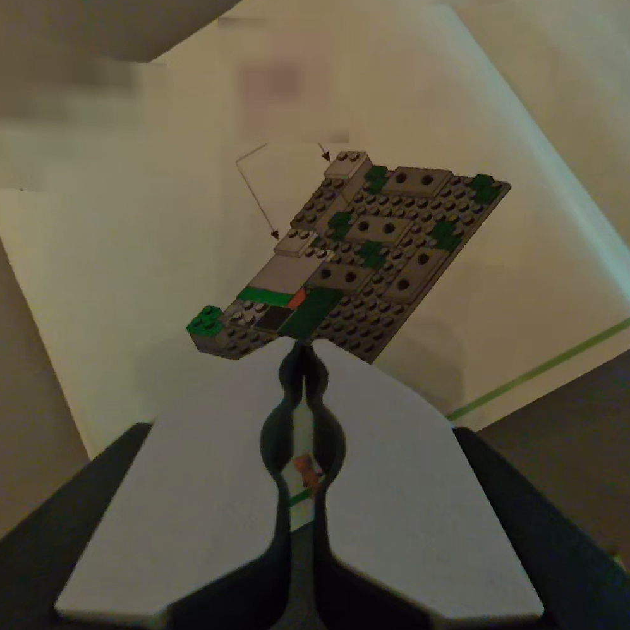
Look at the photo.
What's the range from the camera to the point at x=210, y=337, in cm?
I'd estimate 16.8 cm.
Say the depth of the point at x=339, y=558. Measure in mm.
The camera is 66 mm from the point at x=339, y=558.
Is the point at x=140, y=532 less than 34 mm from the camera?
No.
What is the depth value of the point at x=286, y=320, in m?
It's 0.170 m away.
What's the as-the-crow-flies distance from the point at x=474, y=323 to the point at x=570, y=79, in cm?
11.7 cm
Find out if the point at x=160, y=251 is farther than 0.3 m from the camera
No.
